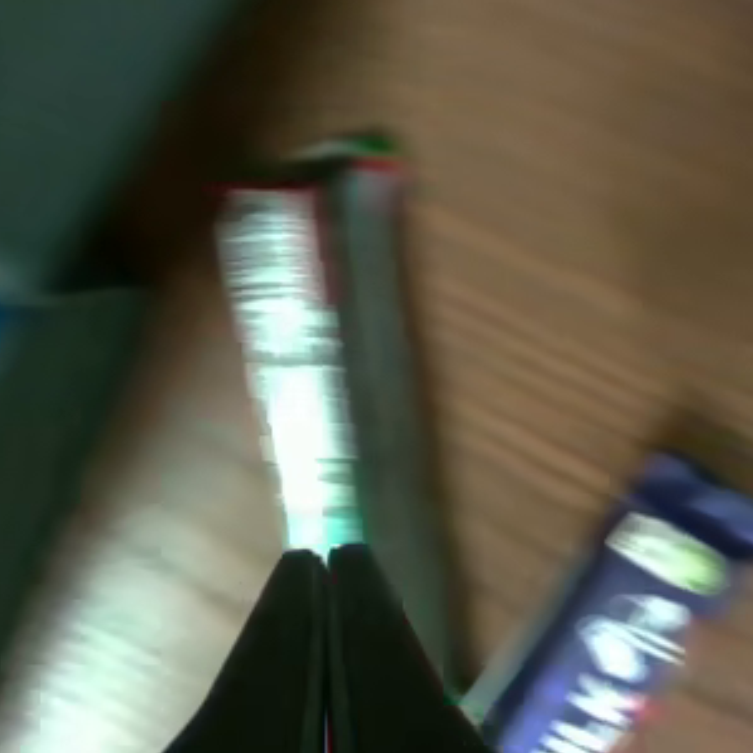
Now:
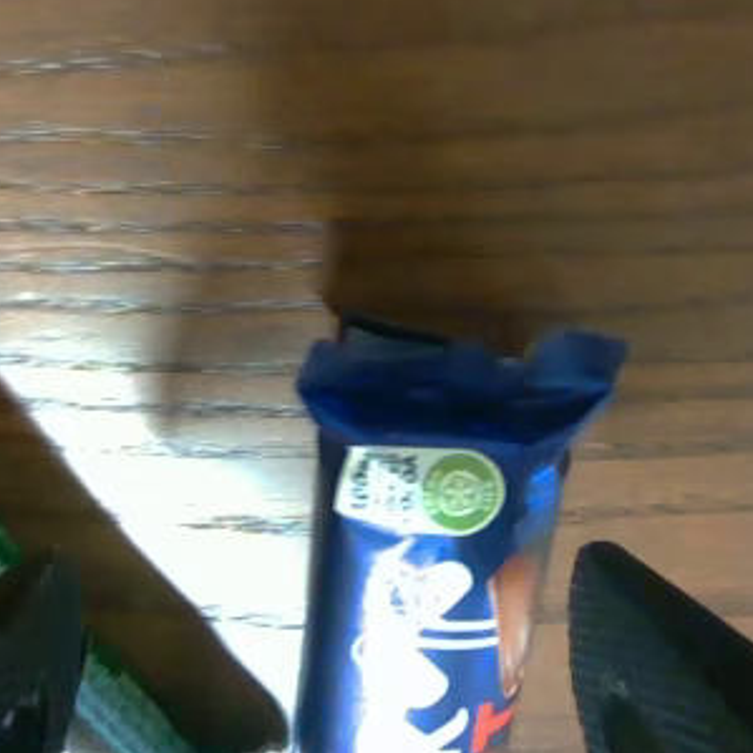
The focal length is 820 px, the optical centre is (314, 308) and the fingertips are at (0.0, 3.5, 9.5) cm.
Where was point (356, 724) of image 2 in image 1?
[565, 669]
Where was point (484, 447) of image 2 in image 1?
[716, 549]
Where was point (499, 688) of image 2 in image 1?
[666, 691]
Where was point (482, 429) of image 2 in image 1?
[718, 540]
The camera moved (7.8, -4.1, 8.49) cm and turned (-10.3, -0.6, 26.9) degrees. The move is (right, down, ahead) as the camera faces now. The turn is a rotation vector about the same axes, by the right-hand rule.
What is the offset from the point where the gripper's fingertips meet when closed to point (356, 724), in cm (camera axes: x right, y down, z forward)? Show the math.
Same point in image 1: (565, 669)
Lens distortion: small
With the camera's turn undone = (565, 669) rotated by (10.3, 0.6, -26.9) degrees = (660, 366)
Disparity in y = 366 - 724 = -358 px
Pixels from centre = 366 - 308 = 58 px
Depth = (focal length * move down - pixels from centre * move ahead) / disparity = (820 * (-4.1) - 58 * 8.49) / (-358) = (-3362 - 492.42) / (-358) = -3854.42 / (-358) = 10.8 cm
Right of the camera = (x - centre x) * depth / focal length = (356 - 314) * 10.8 / 820 = 0.6 cm
Down from the camera = (y - centre y) * depth / focal length = (724 - 308) * 10.8 / 820 = 5.5 cm
Offset = (right, down, depth) - fingertips = (0.6, 5.5, 10.8) - (0.0, 3.5, 9.5) = (0.6, 2.0, 1.3) cm
Between the fingers? no
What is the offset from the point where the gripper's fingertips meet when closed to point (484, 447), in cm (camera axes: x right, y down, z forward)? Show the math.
Same point in image 1: (716, 549)
Lens distortion: small
With the camera's turn undone = (716, 549) rotated by (10.3, 0.6, -26.9) degrees = (752, 196)
Disparity in x = 752 - 484 = 268 px
Pixels from centre = 752 - 314 = 438 px
Depth = (focal length * move right - pixels from centre * move ahead) / disparity = (820 * 7.8 - 438 * 8.49) / 268 = (6396 - 3718.62) / 268 = 2677.38 / 268 = 10.0 cm
Right of the camera = (x - centre x) * depth / focal length = (484 - 314) * 10.0 / 820 = 2.1 cm
Down from the camera = (y - centre y) * depth / focal length = (447 - 308) * 10.0 / 820 = 1.7 cm
Offset = (right, down, depth) - fingertips = (2.1, 1.7, 10.0) - (0.0, 3.5, 9.5) = (2.1, -1.8, 0.5) cm
Between the fingers? maybe
